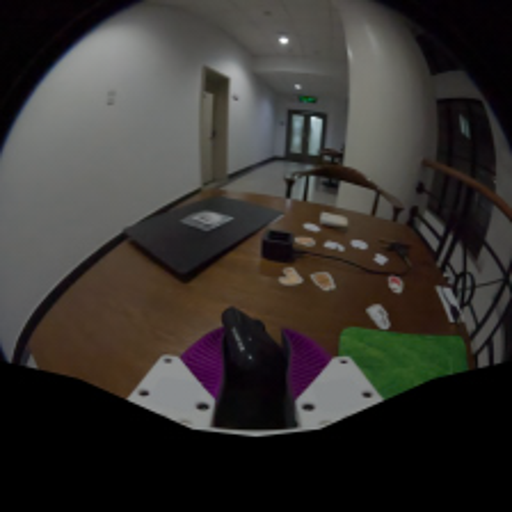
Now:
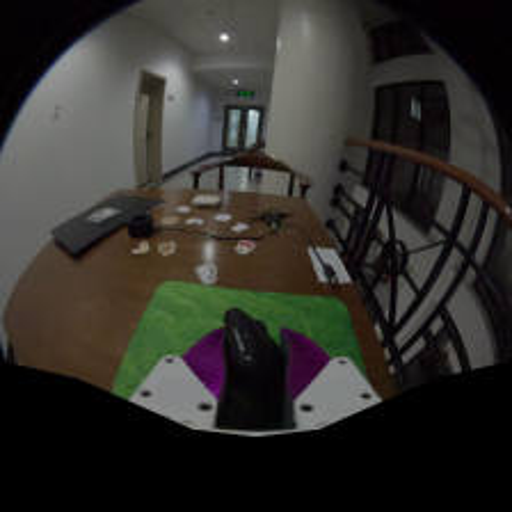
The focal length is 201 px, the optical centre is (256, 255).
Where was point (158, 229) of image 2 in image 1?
[301, 253]
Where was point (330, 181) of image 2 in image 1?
[408, 202]
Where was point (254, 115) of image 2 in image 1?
[317, 122]
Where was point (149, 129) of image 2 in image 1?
[214, 127]
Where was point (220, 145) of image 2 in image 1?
[284, 149]
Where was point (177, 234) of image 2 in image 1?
[324, 261]
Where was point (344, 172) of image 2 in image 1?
[420, 194]
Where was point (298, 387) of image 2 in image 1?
on the gripper
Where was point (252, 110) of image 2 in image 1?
[315, 117]
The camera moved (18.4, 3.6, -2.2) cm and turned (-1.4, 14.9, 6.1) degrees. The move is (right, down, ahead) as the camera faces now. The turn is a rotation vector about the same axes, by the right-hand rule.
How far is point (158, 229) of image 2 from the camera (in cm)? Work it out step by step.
Same point in image 1: (301, 253)
Lens distortion: too large to triangulate
Depth ~ 37.8 cm
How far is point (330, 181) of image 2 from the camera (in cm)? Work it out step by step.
Same point in image 1: (408, 202)
Lens distortion: too large to triangulate
Depth ~ 132.5 cm
